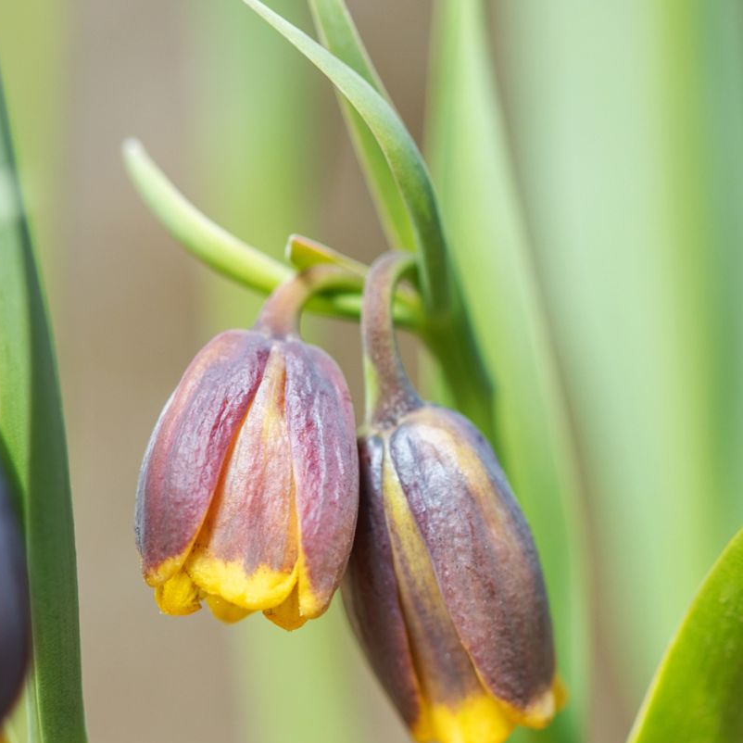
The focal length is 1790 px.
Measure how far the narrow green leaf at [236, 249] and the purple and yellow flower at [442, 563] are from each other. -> 1.3 inches
